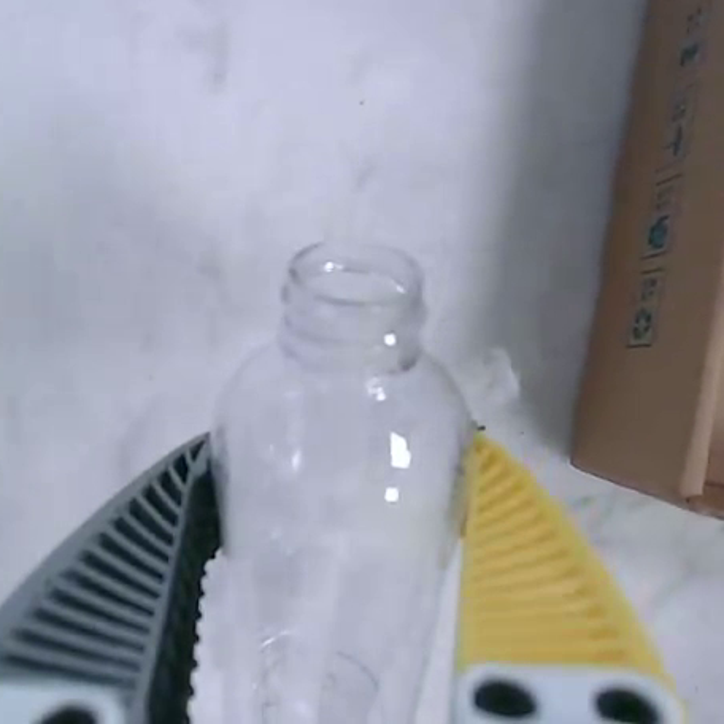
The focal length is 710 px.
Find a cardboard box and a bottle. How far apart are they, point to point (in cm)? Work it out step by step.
Cardboard box: pixel (697, 397), depth ≈ 14.3 cm
Bottle: pixel (313, 485), depth ≈ 11.3 cm
Difference in the image plane ≈ 7.7 cm
Depth difference = 14.3 - 11.3 = 3.0 cm
Distance = √(difference in the image plane² + depth difference²) = √(7.7² + 3.0²) = 8.3 cm
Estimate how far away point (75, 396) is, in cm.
18.7
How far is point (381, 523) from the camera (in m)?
0.114
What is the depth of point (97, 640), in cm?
8.4
